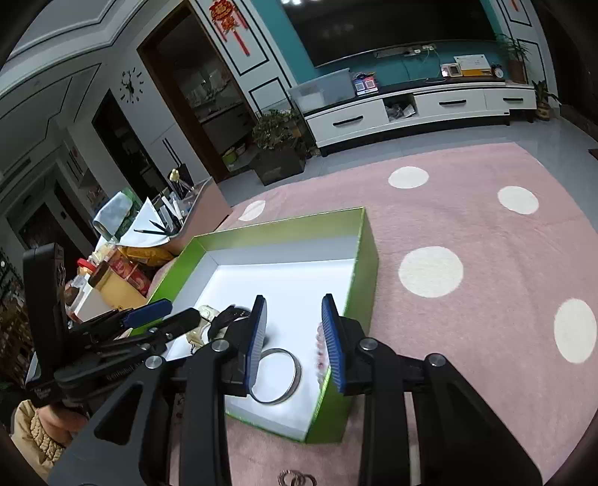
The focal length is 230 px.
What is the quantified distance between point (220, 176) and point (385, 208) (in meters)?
2.736

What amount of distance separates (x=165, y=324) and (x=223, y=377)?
4.76 inches

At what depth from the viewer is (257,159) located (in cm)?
175.6

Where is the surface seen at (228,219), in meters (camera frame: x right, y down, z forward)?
(-0.157, -0.055, 0.522)

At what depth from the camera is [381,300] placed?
0.218m

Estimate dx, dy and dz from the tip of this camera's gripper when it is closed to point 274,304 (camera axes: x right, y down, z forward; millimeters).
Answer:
(-27, 39, 145)

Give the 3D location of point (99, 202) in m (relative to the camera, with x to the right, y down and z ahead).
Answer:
(-3.361, -0.700, 2.833)

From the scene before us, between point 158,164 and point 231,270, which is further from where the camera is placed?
point 158,164

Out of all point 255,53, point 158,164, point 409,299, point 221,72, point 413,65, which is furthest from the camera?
point 221,72

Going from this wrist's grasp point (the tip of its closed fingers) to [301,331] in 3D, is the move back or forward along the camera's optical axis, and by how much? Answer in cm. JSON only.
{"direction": "forward", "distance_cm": 10.0}

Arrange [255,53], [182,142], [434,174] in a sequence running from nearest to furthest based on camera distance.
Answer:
[434,174] < [255,53] < [182,142]

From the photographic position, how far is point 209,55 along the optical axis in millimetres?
2797

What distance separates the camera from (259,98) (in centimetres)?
179.2

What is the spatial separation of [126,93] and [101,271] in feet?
10.039

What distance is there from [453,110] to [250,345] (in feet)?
6.185

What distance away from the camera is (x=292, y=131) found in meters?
1.793

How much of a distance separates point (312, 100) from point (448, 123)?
3.477 ft

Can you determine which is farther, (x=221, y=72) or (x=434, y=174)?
(x=221, y=72)

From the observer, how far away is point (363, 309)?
7.11 inches

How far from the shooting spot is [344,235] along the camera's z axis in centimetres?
25.1

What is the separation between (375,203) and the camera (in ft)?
1.111

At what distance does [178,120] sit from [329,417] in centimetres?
287.3

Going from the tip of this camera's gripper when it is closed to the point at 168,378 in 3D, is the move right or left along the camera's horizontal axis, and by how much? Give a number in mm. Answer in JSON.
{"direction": "left", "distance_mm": 45}

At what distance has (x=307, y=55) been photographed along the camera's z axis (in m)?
1.429

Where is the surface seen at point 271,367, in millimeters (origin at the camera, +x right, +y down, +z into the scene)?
(-25, 127, 209)

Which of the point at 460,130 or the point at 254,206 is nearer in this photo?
the point at 254,206

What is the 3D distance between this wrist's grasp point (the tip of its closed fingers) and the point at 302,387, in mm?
108
